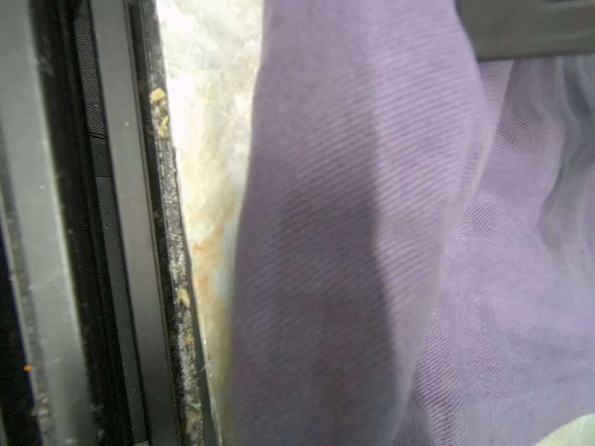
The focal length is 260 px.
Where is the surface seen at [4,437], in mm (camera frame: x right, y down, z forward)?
(-74, 51, 69)

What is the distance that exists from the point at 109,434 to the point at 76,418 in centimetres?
1.0

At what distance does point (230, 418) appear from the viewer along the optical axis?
0.066 meters

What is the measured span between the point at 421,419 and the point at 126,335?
118 mm

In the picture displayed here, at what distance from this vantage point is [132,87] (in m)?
0.078

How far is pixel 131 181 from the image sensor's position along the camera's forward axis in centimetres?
8.0

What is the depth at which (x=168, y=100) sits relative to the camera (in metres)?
0.081

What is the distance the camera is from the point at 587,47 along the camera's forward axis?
61mm

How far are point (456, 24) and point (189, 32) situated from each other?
7.6 centimetres

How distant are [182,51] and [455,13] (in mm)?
77

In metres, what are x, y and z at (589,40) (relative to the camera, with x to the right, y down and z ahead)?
(0.071, -0.042, 0.060)

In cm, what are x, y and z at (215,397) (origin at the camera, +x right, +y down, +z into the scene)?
(-2.8, 5.5, 8.9)

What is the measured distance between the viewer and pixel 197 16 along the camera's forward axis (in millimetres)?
82

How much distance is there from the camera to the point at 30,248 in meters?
0.070

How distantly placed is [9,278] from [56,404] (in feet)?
0.109

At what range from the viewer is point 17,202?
6.8cm

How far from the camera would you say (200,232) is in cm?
8.6

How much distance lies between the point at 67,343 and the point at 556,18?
14.6 cm
